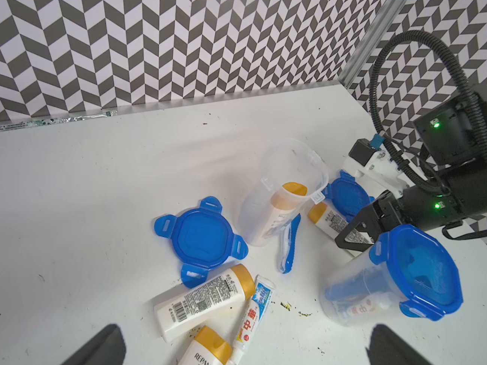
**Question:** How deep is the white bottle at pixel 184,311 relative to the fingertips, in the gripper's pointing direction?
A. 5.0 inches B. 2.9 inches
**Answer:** A. 5.0 inches

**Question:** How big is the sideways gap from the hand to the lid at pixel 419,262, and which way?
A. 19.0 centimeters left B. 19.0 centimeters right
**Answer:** B. 19.0 centimeters right

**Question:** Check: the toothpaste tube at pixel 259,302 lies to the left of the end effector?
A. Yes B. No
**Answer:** B. No

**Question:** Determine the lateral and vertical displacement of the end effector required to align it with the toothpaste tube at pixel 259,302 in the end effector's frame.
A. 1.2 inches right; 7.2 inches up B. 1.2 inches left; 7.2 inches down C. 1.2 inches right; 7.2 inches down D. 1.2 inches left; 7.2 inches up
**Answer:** C. 1.2 inches right; 7.2 inches down

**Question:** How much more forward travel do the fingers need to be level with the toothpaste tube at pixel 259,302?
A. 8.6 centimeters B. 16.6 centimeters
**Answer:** B. 16.6 centimeters

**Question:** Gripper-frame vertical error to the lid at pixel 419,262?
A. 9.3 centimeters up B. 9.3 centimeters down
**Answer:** B. 9.3 centimeters down

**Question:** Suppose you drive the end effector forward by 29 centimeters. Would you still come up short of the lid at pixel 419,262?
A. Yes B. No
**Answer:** B. No

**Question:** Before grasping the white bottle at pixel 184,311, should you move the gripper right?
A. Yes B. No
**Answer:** B. No

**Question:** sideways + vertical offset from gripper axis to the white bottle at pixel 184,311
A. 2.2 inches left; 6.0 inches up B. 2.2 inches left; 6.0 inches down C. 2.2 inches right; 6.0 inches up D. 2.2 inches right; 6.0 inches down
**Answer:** B. 2.2 inches left; 6.0 inches down

